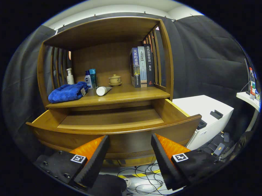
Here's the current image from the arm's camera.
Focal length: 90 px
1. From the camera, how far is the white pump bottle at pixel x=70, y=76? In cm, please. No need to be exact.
about 48 cm
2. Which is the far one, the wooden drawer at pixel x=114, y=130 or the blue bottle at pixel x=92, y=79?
the blue bottle
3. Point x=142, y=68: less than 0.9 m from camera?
yes
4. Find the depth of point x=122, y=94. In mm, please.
about 356 mm
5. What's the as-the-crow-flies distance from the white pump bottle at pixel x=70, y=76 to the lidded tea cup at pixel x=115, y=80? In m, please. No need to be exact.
about 0.31 m
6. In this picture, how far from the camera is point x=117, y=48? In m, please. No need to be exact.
about 0.56 m
